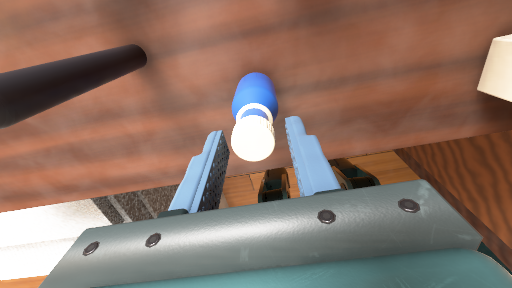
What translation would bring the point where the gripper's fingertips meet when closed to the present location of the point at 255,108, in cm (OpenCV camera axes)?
(0.0, -2.0, 0.2)

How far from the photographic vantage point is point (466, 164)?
0.490 metres

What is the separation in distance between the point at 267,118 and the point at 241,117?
0.019 meters

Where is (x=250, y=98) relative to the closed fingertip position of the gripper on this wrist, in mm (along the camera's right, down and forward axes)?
(-4, -29, 12)

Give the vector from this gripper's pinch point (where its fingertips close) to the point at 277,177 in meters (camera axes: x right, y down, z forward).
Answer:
(0.080, 0.130, 0.641)

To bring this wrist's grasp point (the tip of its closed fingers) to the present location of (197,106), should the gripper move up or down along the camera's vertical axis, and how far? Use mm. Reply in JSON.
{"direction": "up", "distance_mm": 36}

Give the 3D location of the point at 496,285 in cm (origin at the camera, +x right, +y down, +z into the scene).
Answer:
(4.2, 2.5, 3.7)

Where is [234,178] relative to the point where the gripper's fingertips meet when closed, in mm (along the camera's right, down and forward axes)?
(-128, 211, 1115)

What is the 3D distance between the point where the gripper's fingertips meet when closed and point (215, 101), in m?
0.100

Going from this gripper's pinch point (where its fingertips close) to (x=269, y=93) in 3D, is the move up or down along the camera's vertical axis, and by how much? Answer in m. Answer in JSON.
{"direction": "up", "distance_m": 0.035}

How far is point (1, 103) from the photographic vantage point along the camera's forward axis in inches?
3.60

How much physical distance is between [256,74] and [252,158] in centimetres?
10.1

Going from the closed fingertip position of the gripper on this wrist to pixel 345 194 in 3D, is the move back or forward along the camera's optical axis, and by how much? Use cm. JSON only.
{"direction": "back", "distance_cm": 9.1}

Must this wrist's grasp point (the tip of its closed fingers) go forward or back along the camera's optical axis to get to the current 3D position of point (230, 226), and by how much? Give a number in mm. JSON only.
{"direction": "back", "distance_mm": 91}

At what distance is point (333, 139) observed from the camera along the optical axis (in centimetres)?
25.4

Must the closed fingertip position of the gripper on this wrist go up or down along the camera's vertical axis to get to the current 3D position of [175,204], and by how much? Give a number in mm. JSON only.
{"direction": "down", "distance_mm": 32}

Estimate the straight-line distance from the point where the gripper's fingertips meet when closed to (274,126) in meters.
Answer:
0.097

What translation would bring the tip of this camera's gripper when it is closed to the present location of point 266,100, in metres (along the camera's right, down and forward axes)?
(0.008, -0.028, 0.014)

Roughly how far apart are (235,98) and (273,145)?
2.46 inches

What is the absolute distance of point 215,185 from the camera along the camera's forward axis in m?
0.115
